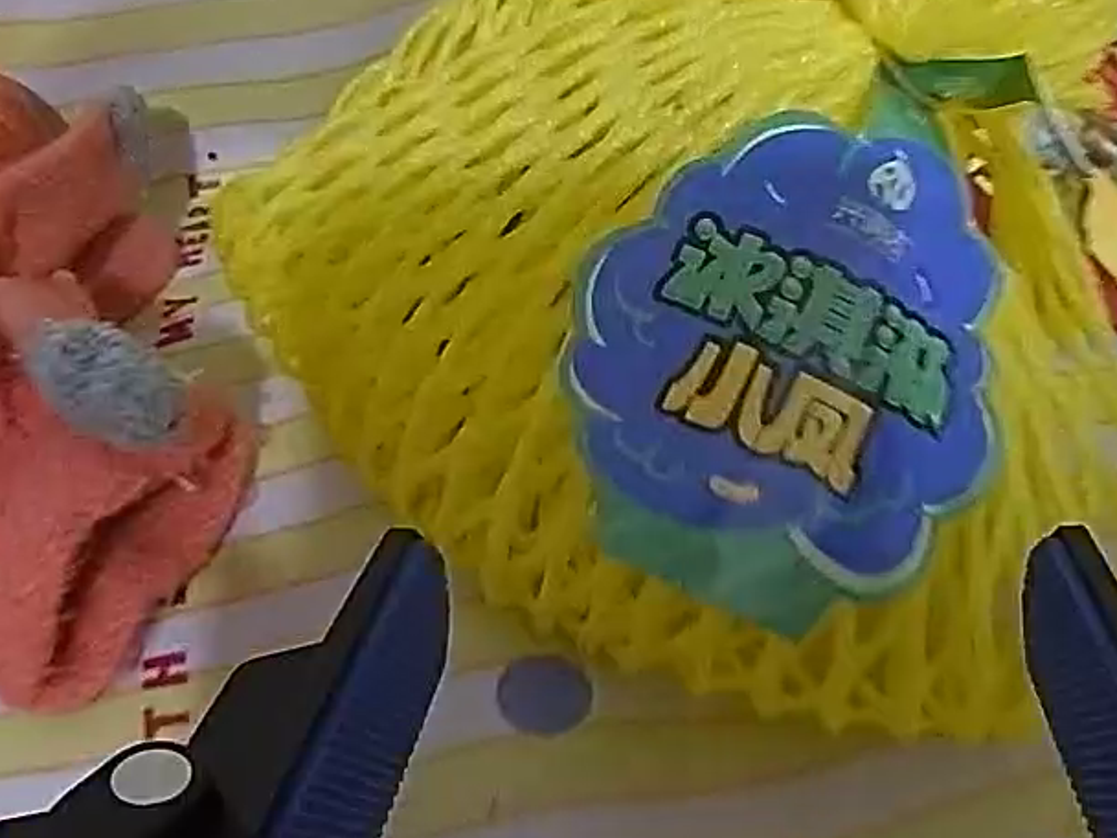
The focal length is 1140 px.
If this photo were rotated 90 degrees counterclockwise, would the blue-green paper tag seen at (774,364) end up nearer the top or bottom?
top
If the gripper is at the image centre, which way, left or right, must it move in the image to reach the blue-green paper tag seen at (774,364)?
right
